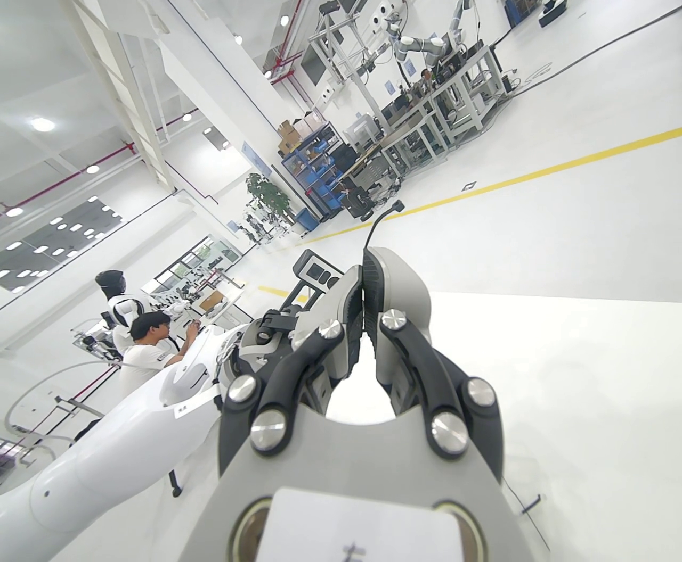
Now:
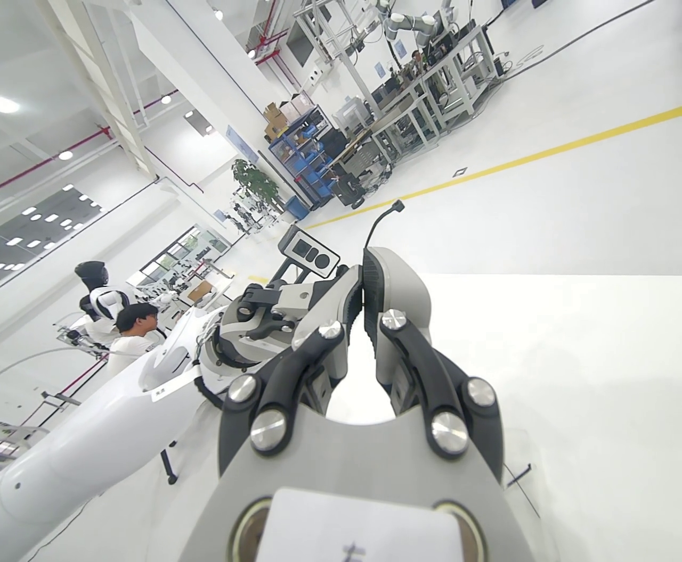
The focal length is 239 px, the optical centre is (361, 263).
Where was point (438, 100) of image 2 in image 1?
[446, 116]
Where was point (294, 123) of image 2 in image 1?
[307, 138]
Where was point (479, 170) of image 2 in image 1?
[488, 184]
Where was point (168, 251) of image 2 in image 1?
[182, 260]
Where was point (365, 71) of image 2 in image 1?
[376, 89]
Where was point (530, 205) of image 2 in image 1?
[541, 220]
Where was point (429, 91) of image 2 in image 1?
[438, 108]
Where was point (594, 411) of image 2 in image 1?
[605, 440]
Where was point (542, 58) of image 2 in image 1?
[550, 75]
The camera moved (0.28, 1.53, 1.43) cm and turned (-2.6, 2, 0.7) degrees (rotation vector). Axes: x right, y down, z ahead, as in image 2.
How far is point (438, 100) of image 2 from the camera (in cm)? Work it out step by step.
In image 1: (446, 116)
Lens distortion: small
Corrected for the turn = (446, 116) rotated by (2.6, -2, -0.7) degrees = (437, 101)
Shift in x = 437 - 438 = -1 px, too small to triangulate
Depth: about 342.7 cm
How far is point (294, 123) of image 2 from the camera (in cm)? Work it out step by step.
In image 1: (307, 138)
Lens distortion: small
Corrected for the turn = (307, 138) rotated by (2.6, -2, -0.7) degrees = (295, 123)
Shift in x = 295 - 294 = 1 px, too small to triangulate
Depth: about 458.0 cm
